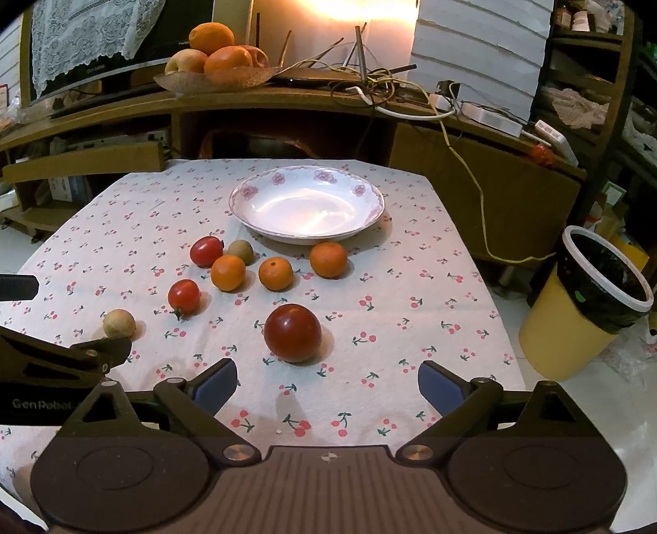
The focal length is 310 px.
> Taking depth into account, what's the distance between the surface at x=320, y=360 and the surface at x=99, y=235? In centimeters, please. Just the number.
33.5
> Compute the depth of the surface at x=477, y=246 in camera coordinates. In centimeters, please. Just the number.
58.9
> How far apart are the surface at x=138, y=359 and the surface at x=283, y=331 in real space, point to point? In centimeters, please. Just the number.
12.5
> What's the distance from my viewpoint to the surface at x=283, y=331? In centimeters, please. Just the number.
20.3
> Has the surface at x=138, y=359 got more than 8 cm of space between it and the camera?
Yes
